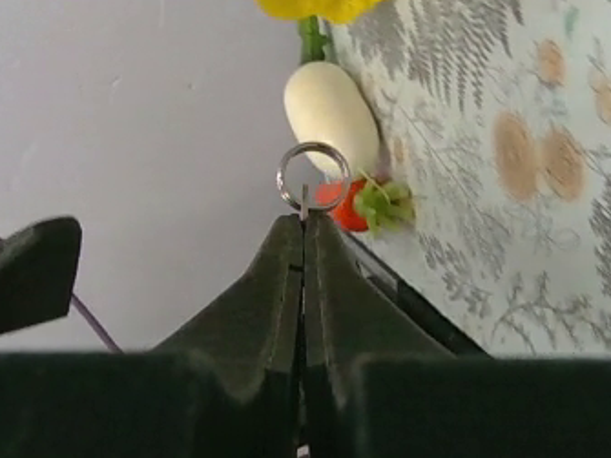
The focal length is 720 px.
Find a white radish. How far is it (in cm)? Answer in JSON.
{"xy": [325, 106], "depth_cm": 52.8}
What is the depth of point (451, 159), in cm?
39.6
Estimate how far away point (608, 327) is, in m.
0.264
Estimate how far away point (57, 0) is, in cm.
76.1
